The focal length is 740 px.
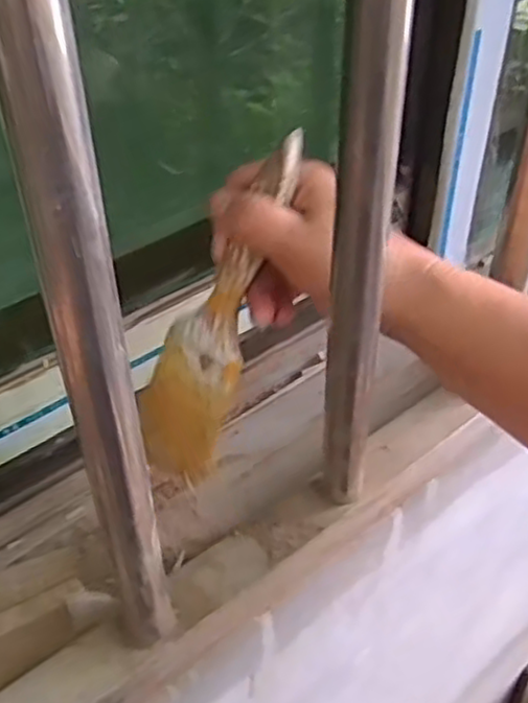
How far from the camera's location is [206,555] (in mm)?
371

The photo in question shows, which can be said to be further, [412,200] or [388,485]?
[412,200]

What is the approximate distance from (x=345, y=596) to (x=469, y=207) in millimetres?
281

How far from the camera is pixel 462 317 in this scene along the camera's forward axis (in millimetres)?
328

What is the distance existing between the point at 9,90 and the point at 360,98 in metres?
0.127

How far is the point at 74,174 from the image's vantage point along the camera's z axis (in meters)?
0.186

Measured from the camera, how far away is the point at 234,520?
42.6cm

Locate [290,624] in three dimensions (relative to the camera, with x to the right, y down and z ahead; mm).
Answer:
(14, 148, 416)

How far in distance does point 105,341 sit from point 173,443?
165 mm

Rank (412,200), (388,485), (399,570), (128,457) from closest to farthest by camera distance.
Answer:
(128,457) < (388,485) < (399,570) < (412,200)

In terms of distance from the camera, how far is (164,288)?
0.433 m

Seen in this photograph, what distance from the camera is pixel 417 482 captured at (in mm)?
436

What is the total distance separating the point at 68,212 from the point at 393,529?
316 millimetres

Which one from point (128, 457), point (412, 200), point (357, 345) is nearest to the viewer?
point (128, 457)

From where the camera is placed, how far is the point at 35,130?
175 millimetres

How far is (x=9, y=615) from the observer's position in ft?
1.208

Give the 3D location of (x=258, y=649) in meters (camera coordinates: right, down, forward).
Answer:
(-0.003, 0.159, 0.409)

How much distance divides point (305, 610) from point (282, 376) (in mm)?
143

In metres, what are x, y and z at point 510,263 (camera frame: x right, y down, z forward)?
(0.130, -0.047, 0.395)

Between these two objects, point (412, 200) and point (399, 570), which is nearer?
point (399, 570)

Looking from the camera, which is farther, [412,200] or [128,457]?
[412,200]

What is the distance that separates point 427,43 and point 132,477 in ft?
1.134

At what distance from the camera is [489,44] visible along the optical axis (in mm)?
453
